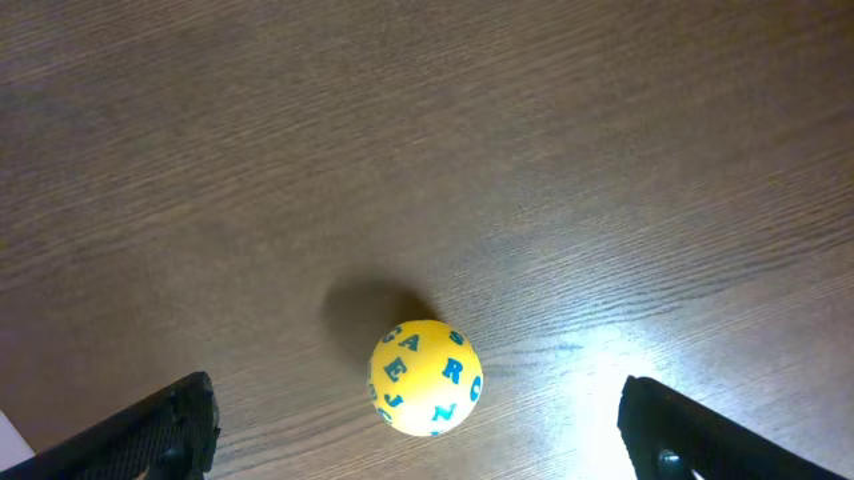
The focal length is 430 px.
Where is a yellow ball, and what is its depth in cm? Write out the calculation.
Location: (424, 374)
Edge pixels: (425, 320), (425, 435)
Apparent size = 435 - 320 = 115 px
Physical size ≈ 6.0 cm
Depth = focal length × physical size / apparent size = 430 × 6.0 / 115 = 22.4 cm
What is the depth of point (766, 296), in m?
0.308
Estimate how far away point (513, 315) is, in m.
0.291
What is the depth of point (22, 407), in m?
0.268
